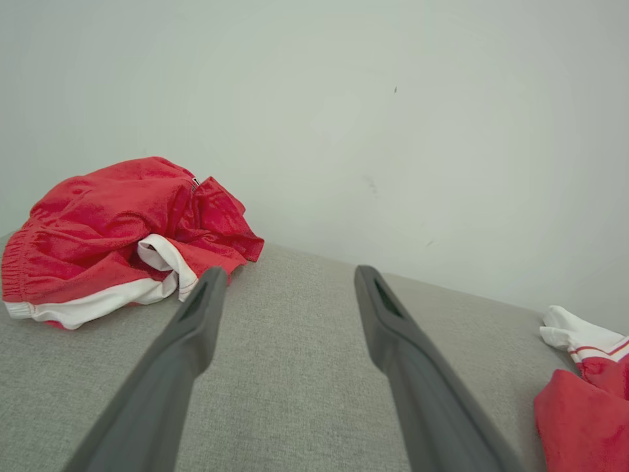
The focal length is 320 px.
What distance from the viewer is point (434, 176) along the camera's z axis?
0.625 meters

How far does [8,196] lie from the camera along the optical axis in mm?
596

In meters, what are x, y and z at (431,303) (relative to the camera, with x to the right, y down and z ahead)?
(0.147, 0.087, 0.417)

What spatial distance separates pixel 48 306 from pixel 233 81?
46.8cm

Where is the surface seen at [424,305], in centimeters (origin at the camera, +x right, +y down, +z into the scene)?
(13.3, 8.6, 40.3)

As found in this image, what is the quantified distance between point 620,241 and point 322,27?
0.727 metres

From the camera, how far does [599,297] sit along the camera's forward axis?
0.749m

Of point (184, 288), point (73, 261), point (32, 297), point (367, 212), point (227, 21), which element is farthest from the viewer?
point (367, 212)

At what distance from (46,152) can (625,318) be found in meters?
1.311

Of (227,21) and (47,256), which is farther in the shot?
(227,21)

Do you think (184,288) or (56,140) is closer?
(184,288)

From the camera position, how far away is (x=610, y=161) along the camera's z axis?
62.9 centimetres

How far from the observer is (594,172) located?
636 mm

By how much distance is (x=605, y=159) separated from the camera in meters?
0.628

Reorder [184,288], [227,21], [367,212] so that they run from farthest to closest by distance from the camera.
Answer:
1. [367,212]
2. [227,21]
3. [184,288]

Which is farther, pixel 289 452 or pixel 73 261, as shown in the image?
pixel 73 261

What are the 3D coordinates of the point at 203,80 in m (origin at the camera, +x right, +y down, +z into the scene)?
(-0.190, -0.266, 0.540)

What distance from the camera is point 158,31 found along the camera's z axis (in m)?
0.508

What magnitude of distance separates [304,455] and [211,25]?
59.6 centimetres

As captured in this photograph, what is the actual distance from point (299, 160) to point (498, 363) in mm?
435

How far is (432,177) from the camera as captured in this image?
0.626 metres

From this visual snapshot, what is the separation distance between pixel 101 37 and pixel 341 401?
649 mm

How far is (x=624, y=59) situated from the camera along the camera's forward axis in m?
0.567
